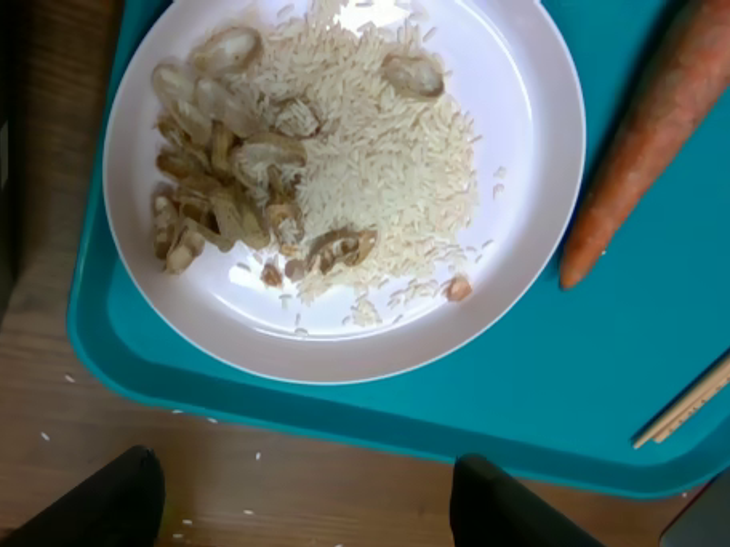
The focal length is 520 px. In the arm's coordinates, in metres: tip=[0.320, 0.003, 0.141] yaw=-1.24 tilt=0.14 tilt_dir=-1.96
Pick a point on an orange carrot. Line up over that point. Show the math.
Orange carrot: pixel (711, 37)
Spot straight below the gripper: (275, 210)
Offset right in the picture ≈ 0.153 m
Offset up in the picture ≈ 0.062 m
Picture right, in the arm's axes = (cos(yaw), sin(yaw)) = (cos(-1.24), sin(-1.24)) = (0.325, -0.946)
Picture up, in the arm's axes = (-sin(yaw), cos(yaw)) = (0.946, 0.325)
Move = offset right × picture right + offset up × picture up = 0.153 × (0.325, -0.946) + 0.062 × (0.946, 0.325) = (0.108, -0.125) m
Goal = tip + move = (0.320, 0.003) + (0.108, -0.125) = (0.428, -0.122) m
Length of the move = √(0.108² + (-0.125)²) = 0.165 m
Lined up already (within 0.02 m)? 0.165 ≥ 0.02, so no
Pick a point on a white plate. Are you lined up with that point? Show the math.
White plate: pixel (497, 42)
Spot straight below the gripper: (275, 210)
Offset right in the picture ≈ 0.083 m
Offset up in the picture ≈ 0.058 m
Picture right, in the arm's axes = (cos(yaw), sin(yaw)) = (cos(-1.24), sin(-1.24)) = (0.325, -0.946)
Picture up, in the arm's axes = (-sin(yaw), cos(yaw)) = (0.946, 0.325)
Move = offset right × picture right + offset up × picture up = 0.083 × (0.325, -0.946) + 0.058 × (0.946, 0.325) = (0.082, -0.060) m
Goal = tip + move = (0.320, 0.003) + (0.082, -0.060) = (0.402, -0.057) m
Length of the move = √(0.082² + (-0.060)²) = 0.102 m
Lined up (within 0.02 m)? 0.102 ≥ 0.02, so no
